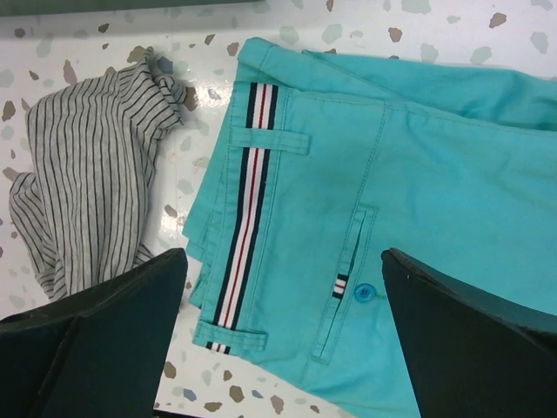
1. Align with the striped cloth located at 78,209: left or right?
left
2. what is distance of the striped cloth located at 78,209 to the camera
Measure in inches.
10.8 inches
